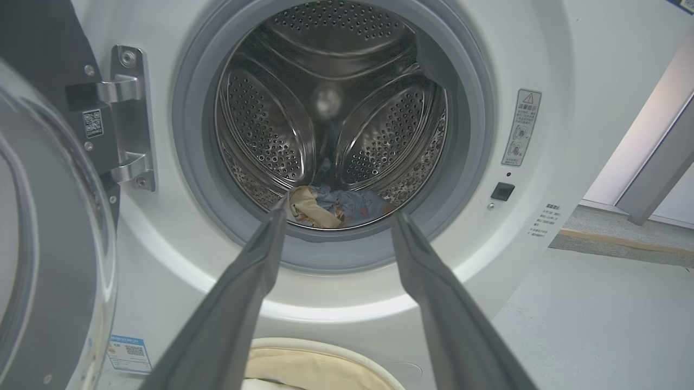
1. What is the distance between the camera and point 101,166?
8.6 inches
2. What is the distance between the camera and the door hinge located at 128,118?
9.4 inches
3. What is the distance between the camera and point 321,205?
18.8 inches
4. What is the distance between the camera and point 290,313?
15.4 inches
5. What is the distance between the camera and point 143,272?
13.0 inches
